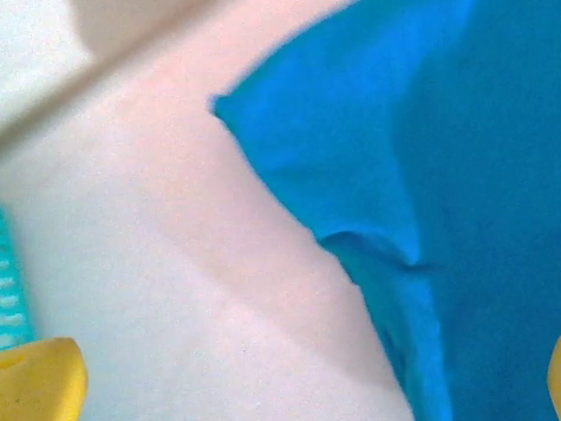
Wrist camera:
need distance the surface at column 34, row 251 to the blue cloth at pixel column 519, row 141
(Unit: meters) 0.271 meters
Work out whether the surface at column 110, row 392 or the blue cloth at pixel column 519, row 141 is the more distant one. the surface at column 110, row 392
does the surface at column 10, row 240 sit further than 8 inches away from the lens yes
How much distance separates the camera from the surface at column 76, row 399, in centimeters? 9.7 centimeters
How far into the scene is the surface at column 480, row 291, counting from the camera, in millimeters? 196 millimeters
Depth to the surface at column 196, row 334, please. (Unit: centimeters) 24.5 centimeters
